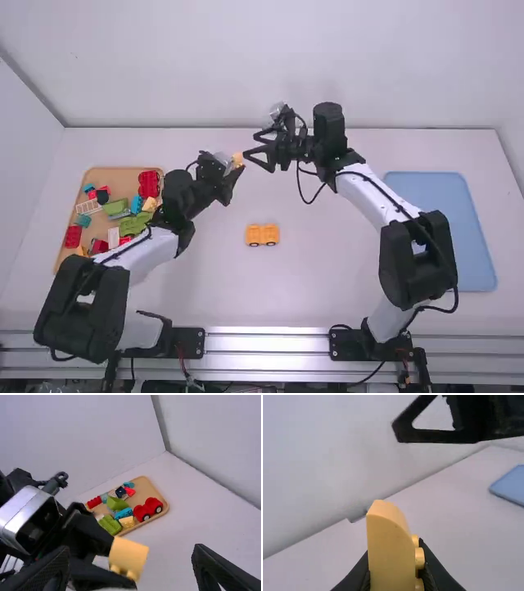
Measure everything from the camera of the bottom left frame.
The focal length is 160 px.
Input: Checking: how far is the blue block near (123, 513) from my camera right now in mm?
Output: Its depth is about 531 mm.
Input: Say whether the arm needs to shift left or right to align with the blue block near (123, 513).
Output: Easy: left.
